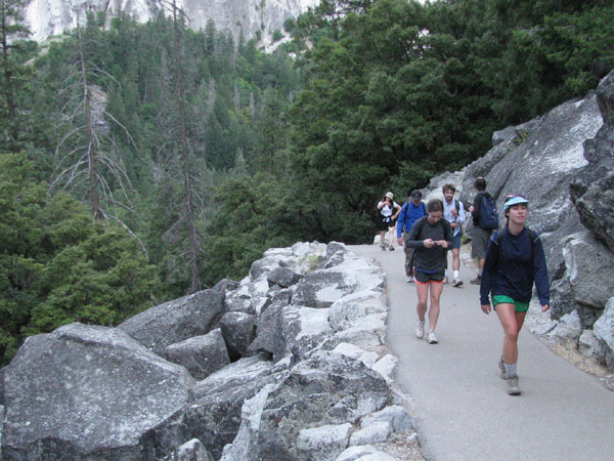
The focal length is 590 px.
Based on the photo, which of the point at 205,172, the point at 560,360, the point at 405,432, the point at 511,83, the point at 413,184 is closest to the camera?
the point at 405,432

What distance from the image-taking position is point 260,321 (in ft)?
36.5

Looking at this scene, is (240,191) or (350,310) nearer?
(350,310)

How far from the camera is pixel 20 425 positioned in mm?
9702

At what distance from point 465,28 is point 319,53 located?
287 inches

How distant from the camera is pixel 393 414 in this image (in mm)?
4933

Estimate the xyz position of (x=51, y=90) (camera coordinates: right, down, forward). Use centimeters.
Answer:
(-1373, -754, 3272)

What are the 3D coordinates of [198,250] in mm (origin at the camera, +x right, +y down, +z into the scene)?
(-4504, 829, 24768)

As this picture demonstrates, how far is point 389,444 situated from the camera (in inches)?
183

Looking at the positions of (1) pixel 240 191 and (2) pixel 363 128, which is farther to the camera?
(1) pixel 240 191

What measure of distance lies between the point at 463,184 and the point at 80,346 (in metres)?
11.7

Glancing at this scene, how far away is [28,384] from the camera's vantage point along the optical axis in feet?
32.6

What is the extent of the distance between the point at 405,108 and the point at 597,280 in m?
17.4

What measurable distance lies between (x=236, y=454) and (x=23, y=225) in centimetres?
1465

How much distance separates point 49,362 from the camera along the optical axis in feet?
33.1

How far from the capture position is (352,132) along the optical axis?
23694 mm

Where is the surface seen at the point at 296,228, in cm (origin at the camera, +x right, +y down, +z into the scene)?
(-51, -8, 2919)

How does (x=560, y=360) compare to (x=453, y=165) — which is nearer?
(x=560, y=360)

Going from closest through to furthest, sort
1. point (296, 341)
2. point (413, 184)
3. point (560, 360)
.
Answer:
1. point (560, 360)
2. point (296, 341)
3. point (413, 184)

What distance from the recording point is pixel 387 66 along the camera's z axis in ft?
82.3

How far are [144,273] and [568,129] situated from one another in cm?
1393

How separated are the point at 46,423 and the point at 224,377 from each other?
2848 mm

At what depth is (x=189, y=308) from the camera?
41.5ft
